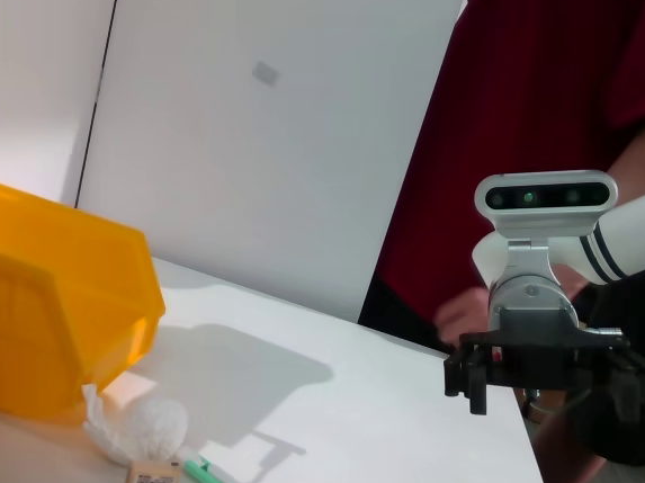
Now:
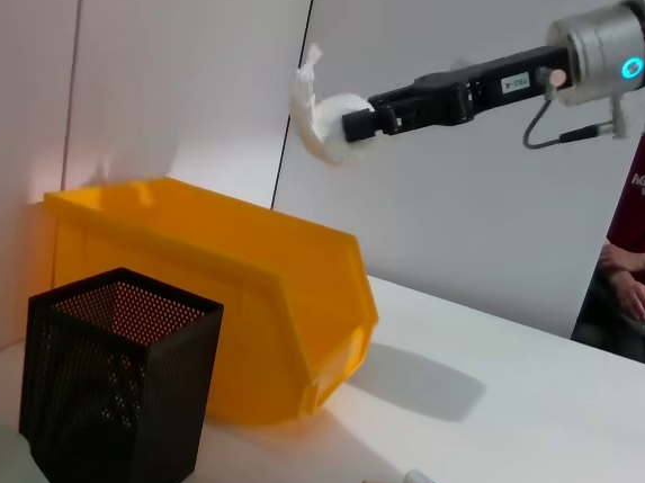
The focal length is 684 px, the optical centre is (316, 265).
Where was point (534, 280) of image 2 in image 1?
[323, 271]
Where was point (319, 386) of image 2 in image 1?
[93, 377]
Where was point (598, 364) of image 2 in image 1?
[370, 345]
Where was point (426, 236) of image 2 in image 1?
[227, 228]
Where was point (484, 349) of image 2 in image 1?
[271, 334]
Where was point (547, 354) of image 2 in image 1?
[328, 337]
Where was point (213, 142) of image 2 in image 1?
[3, 129]
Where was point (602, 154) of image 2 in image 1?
[380, 161]
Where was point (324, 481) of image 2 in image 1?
[96, 462]
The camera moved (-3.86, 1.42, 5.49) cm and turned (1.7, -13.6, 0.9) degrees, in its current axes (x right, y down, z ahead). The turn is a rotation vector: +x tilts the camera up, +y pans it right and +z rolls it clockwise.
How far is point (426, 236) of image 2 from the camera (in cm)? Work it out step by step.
Same point in image 1: (227, 228)
Lens distortion: small
Without the rotation = (227, 228) rotated by (-1.7, 13.6, -0.9) degrees = (390, 249)
Parallax in x = 390 − 426 = -36 px
Pixels from centre = 390 − 316 = 74 px
Depth = (focal length × move right − pixels from centre × move ahead) ÷ parallax = (684 × (-3.86) − 74 × 5.49) ÷ (-36) = (-2640.24 − 406.26) ÷ (-36) = -3046.5 ÷ (-36) = 84.6 cm
